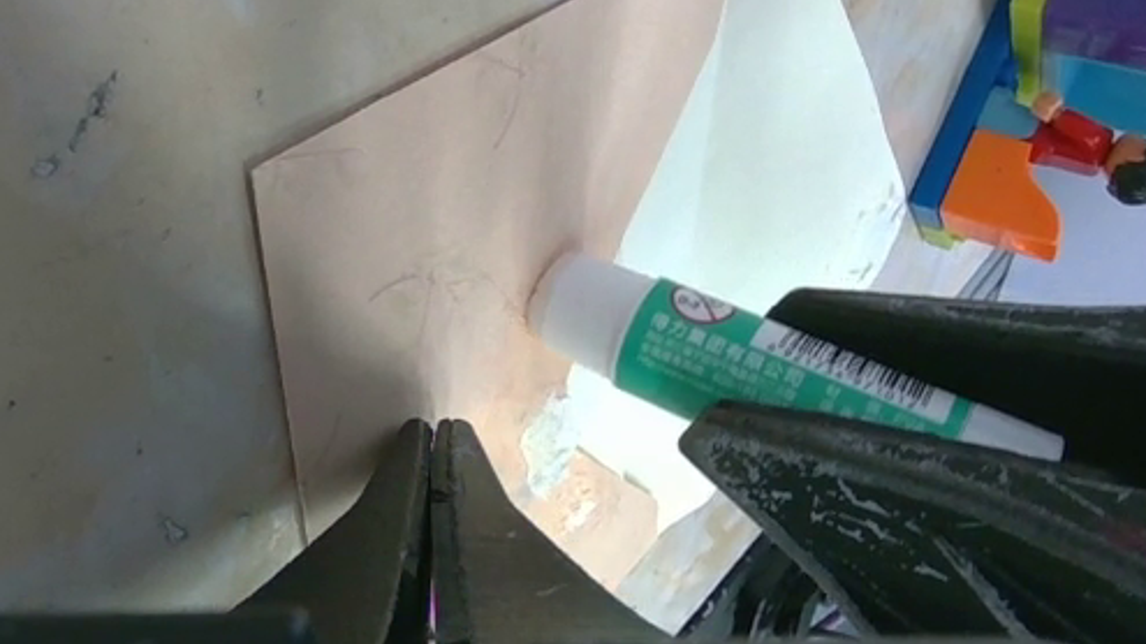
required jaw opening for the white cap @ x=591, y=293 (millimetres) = 16
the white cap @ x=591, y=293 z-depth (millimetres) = 160
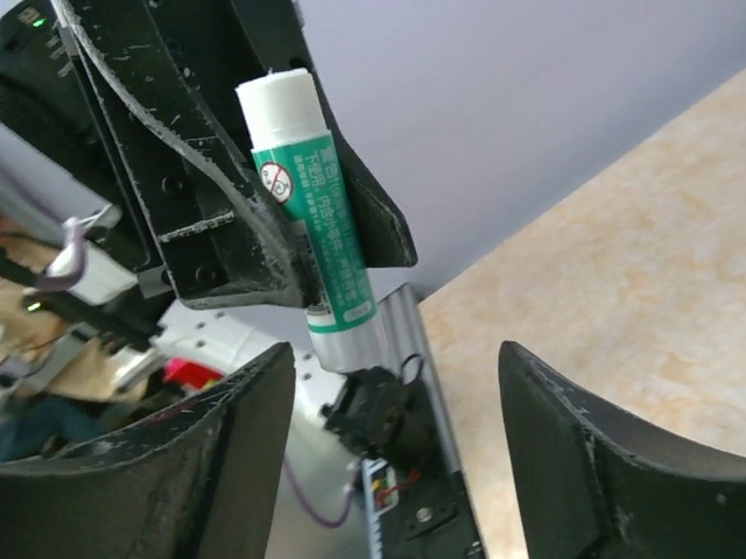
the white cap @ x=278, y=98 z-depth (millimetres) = 112
